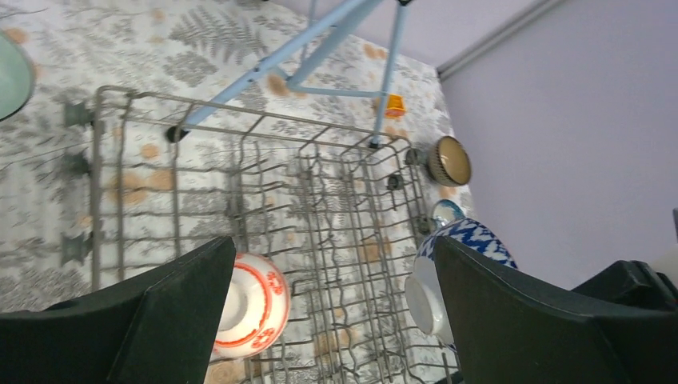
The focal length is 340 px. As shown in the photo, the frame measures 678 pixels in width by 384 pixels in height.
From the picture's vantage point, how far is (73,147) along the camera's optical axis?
366 mm

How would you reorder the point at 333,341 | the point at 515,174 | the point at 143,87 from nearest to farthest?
1. the point at 143,87
2. the point at 333,341
3. the point at 515,174

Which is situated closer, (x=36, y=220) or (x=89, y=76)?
(x=36, y=220)

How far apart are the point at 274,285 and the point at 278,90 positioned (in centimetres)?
34.1

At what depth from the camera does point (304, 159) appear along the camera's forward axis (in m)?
0.557

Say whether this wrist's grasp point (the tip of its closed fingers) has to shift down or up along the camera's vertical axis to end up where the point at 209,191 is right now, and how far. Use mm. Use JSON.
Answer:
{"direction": "up", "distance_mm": 24}

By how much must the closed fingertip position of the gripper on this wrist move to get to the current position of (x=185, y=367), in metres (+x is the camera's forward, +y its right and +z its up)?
(-0.048, -0.044, -0.032)

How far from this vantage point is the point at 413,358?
57.1cm

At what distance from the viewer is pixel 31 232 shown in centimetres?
32.5

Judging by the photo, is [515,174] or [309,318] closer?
[309,318]

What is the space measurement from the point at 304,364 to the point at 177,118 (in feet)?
1.196

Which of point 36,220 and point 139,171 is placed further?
point 139,171

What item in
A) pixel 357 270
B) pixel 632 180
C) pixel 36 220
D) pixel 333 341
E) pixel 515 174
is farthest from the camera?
pixel 515 174

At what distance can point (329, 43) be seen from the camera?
45.6 centimetres

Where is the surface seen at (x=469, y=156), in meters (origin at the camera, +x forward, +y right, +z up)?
(0.921, 0.346, 0.106)

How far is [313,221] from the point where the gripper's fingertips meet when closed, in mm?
385

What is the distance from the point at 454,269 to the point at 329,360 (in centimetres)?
40.5

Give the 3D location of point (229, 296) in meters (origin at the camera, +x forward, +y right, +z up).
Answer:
(0.335, -0.109, -0.098)

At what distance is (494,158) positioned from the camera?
871 millimetres

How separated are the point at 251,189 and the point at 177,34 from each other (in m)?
0.246

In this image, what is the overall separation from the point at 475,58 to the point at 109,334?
100.2cm

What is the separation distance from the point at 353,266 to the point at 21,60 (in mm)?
461

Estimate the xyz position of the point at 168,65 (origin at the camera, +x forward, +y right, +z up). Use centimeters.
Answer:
(46.3, -23.4, 17.7)

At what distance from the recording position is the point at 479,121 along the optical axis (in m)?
0.899

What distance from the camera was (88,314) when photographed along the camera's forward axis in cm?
6.3

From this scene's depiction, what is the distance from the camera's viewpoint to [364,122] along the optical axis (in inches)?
26.72

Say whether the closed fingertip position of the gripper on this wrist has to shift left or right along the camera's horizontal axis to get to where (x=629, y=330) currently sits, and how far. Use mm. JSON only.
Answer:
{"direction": "right", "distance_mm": 45}
